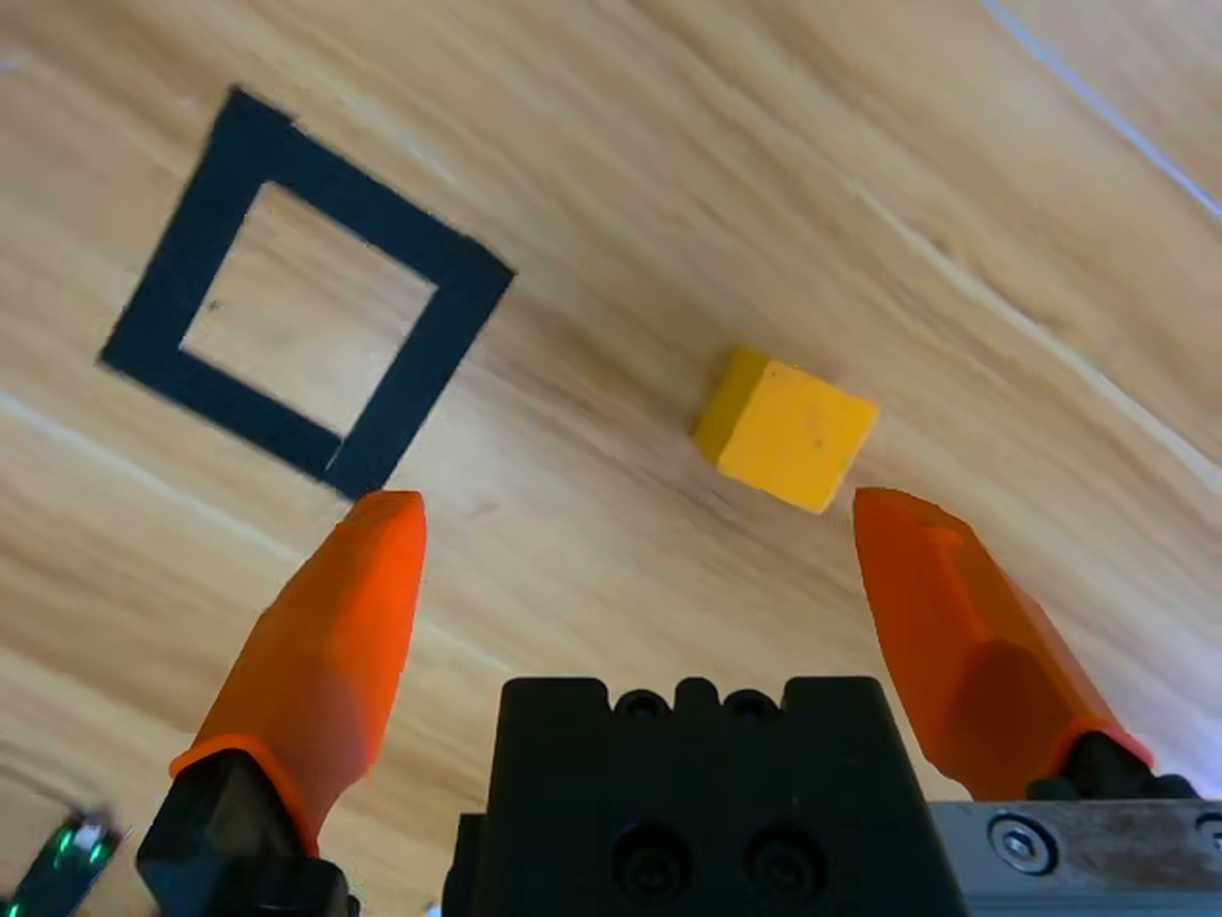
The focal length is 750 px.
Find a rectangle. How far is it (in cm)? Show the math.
Position in the image: (304, 316)
Endpoints: (168, 225), (447, 379)
Size in the image = √((447 - 168)² + (379 - 225)²) = 319 px
Actual size ≈ 10.1 cm
Distance from the camera = focal length · actual size / size in the image = 750 · 10.1 / 319 = 23.7 cm
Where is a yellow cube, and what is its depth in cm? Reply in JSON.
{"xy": [787, 426], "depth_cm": 23.4}
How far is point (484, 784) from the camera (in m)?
0.310
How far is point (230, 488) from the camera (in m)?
0.266
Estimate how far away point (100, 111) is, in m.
0.229
